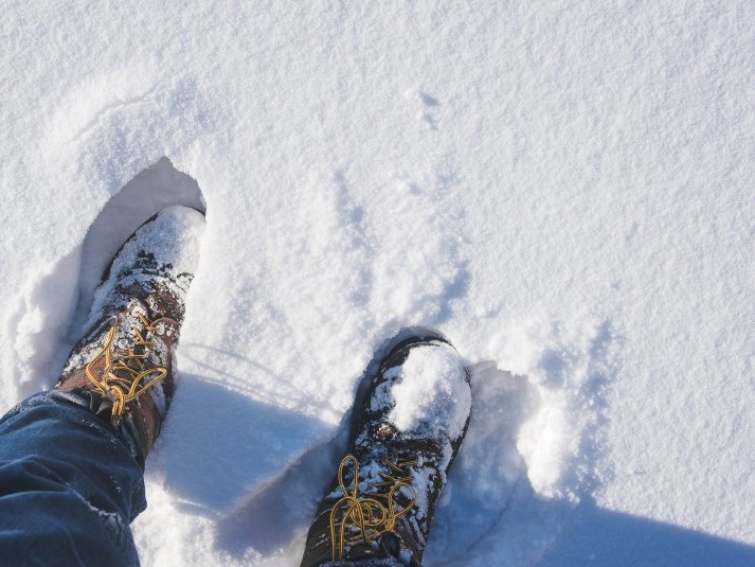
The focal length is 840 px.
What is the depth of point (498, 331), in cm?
57.7
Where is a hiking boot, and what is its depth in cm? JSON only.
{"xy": [138, 325], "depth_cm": 59.7}
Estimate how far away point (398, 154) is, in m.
0.584
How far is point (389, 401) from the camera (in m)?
0.593
